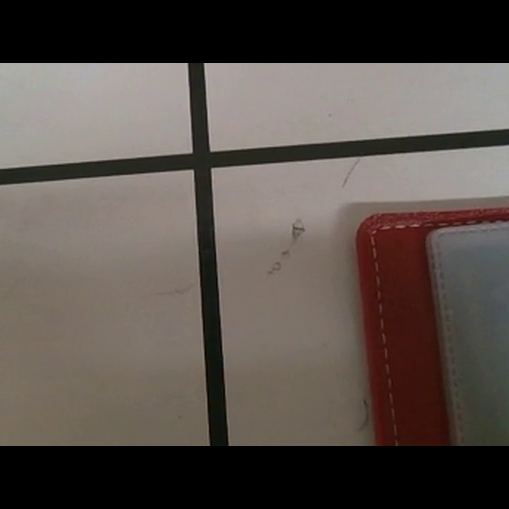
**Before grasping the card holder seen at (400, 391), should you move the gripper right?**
Yes

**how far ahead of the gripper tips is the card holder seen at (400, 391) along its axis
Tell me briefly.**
Looks like 2.3 cm.

